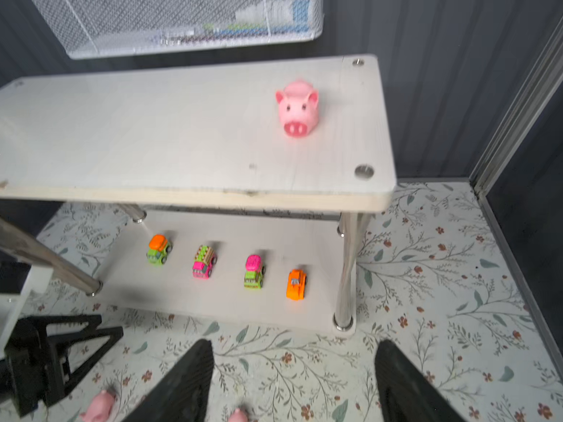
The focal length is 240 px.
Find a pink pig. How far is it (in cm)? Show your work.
Location: (298, 99)
Endpoints: (294, 81), (303, 135)
Size in pixels = sqrt((303 - 294)^2 + (135 - 81)^2) = 55 px
True size: about 4.2 cm
Distance = focal length * true size / size in pixels = 240 * 4.2 / 55 = 18.3 cm
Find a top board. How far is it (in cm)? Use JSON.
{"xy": [170, 135], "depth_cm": 21.5}
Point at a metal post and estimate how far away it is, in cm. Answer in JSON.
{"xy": [136, 214], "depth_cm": 53.8}
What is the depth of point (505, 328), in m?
0.401
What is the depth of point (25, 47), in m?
0.501
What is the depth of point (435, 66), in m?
0.447
